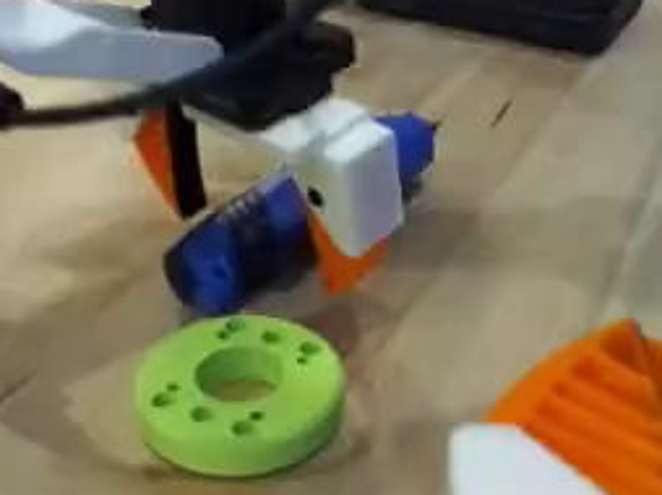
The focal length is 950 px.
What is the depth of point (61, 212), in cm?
54.9
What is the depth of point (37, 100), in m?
0.67
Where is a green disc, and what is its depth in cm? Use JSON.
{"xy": [241, 373], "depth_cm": 42.6}
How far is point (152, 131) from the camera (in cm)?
45.6
